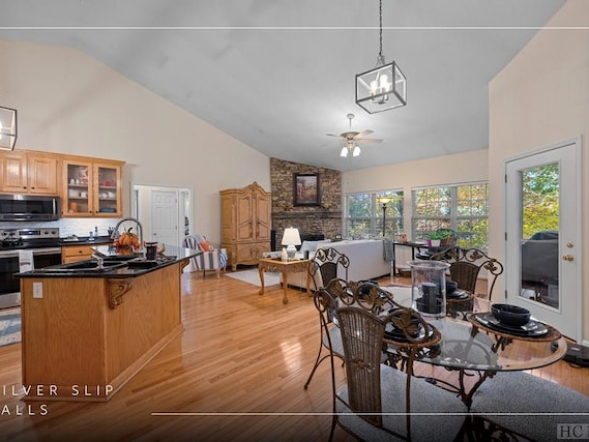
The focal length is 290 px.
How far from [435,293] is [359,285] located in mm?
532

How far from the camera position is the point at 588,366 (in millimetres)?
2467

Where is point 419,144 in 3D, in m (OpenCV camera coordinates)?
(2.72, -1.67, 6.36)

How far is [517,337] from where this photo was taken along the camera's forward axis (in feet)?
4.61

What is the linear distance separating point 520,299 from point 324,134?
15.2ft

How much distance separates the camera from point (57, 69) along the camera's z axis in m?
5.12

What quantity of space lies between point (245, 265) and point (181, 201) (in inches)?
87.5

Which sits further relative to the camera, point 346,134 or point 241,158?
point 241,158

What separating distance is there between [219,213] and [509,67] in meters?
6.19

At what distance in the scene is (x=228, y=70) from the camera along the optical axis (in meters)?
5.04

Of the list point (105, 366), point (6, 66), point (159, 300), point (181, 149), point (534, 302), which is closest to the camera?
point (105, 366)

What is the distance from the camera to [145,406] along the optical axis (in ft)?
6.67

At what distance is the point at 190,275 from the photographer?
6.40m

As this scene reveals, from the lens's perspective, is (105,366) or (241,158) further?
(241,158)

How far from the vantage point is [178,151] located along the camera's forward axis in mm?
6669

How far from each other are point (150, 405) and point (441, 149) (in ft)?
21.9

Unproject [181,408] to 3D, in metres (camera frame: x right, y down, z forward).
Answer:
(-0.78, 1.29, 2.01)

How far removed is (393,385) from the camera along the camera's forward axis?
1483 millimetres

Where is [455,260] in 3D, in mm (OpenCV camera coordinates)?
(1565, 380, 2842)

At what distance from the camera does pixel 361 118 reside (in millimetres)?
5643

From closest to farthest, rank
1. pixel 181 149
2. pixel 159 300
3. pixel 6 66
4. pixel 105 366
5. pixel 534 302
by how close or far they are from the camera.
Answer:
1. pixel 105 366
2. pixel 159 300
3. pixel 534 302
4. pixel 6 66
5. pixel 181 149

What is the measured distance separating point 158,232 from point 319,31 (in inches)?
212

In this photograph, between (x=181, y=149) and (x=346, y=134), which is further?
(x=181, y=149)
